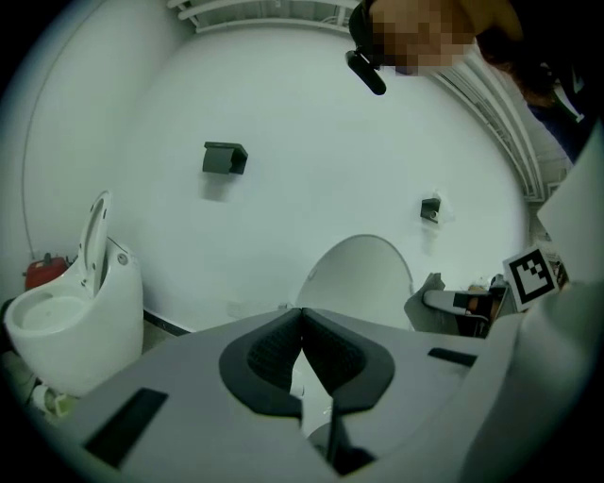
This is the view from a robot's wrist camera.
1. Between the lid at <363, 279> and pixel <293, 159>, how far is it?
Around 0.615 meters, point to point.
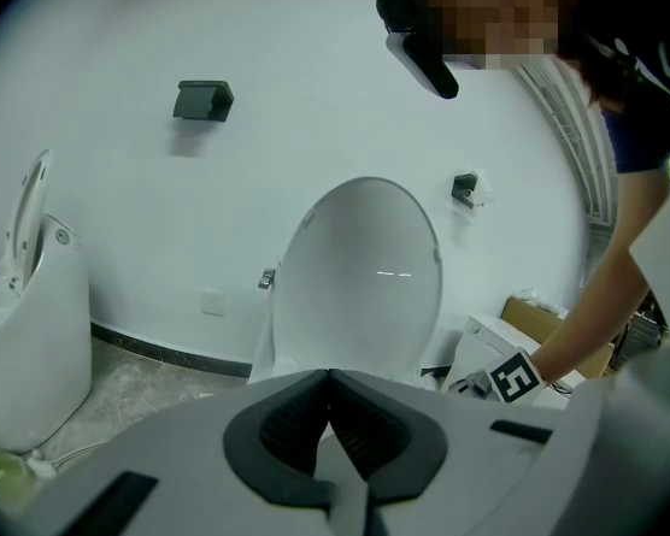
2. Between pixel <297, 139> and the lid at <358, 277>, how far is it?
Around 0.576 meters, point to point.
